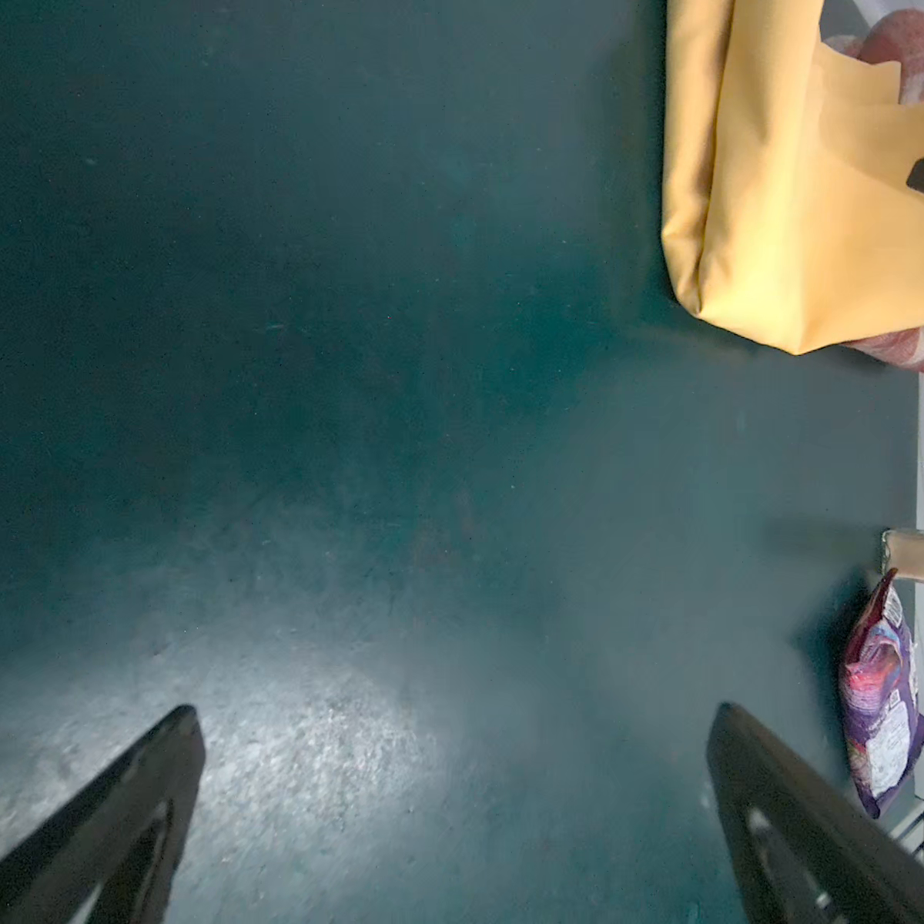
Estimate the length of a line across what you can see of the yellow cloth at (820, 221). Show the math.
Real size ≈ 18.8 cm
Edge pixels: (817, 347), (825, 46)
Apparent size = sqrt((825 - 817)^2 + (347 - 46)^2) = 301 px
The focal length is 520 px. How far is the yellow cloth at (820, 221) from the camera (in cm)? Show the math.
Distance from the camera = focal length * real size / apparent size = 520 * 18.8 / 301 = 32.5 cm
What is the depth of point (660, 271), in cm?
29.2
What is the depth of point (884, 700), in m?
0.42
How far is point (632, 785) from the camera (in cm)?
27.4
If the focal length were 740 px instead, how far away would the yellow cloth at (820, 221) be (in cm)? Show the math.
Distance from the camera = focal length * real size / apparent size = 740 * 18.8 / 301 = 46.2 cm
